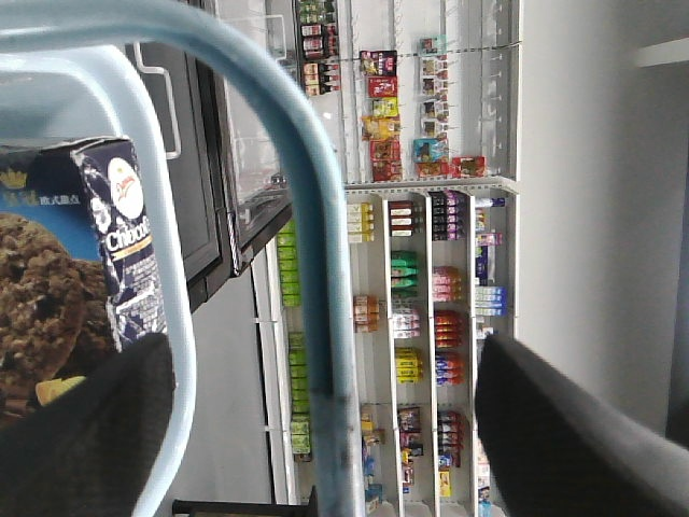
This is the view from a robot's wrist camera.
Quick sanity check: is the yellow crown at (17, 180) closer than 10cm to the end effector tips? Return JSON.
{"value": false}
